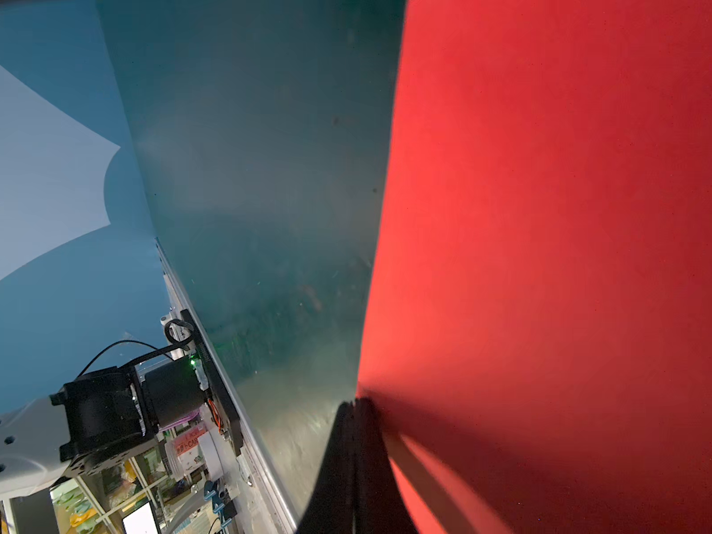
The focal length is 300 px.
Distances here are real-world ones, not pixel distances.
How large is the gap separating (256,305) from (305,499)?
124mm

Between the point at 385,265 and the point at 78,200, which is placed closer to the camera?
the point at 385,265

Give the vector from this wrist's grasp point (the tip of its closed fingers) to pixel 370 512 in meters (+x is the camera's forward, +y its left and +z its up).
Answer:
(-0.036, -0.006, 0.000)

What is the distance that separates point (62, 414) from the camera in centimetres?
28.4

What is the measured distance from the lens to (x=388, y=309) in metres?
0.075

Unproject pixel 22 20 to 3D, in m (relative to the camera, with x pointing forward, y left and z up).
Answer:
(0.358, 0.433, 0.299)

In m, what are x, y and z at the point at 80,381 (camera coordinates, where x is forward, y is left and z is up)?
(0.307, 0.282, -0.108)

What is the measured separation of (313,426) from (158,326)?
0.680 meters

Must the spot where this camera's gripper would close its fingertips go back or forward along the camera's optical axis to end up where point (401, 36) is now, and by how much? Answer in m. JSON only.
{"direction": "back", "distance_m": 0.047}

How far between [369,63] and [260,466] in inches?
12.89

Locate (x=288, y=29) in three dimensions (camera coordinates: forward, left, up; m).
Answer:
(0.073, 0.018, 0.058)

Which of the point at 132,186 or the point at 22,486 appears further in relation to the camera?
the point at 132,186

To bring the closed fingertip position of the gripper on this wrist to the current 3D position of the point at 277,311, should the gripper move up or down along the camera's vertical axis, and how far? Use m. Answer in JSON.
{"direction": "up", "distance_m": 0.026}

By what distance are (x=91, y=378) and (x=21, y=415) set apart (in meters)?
0.054

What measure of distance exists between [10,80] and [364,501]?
631mm

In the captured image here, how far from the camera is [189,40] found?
0.130 m

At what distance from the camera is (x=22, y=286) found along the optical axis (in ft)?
1.599

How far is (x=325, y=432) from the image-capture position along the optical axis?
5.30 inches

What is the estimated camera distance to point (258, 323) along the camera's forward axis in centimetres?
17.2

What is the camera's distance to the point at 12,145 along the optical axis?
408 mm

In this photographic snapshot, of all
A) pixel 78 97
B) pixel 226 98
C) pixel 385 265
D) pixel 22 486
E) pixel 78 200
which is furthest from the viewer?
pixel 78 200

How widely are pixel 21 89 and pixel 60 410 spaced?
0.414m

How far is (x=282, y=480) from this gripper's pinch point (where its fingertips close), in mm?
184

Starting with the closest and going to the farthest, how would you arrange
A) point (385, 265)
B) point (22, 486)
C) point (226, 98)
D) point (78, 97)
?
point (385, 265) < point (226, 98) < point (22, 486) < point (78, 97)

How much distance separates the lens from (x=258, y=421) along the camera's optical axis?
0.250 meters

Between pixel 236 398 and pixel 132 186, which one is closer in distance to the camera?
pixel 236 398

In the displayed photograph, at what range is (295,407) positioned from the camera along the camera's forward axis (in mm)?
161
